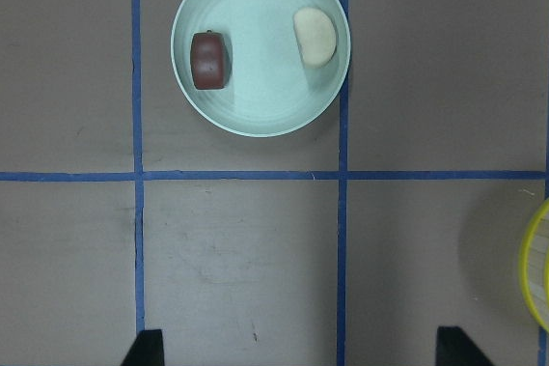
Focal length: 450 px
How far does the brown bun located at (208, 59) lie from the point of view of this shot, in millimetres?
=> In this image, the depth of the brown bun located at (208, 59) is roughly 480 millimetres.
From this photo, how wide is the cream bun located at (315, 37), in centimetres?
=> Side to side, the width of the cream bun located at (315, 37) is about 4.1 centimetres.
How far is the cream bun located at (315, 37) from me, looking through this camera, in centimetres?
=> The estimated depth of the cream bun located at (315, 37) from the camera is 47.7 centimetres.
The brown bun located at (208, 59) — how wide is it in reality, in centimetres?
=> For the brown bun located at (208, 59), the width is 3.6 centimetres.
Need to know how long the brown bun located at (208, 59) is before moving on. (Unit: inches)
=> The real-world length of the brown bun located at (208, 59) comes to approximately 2.4 inches.
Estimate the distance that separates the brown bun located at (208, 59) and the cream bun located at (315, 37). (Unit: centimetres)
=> The Euclidean distance from the brown bun located at (208, 59) to the cream bun located at (315, 37) measures 11.7 centimetres.
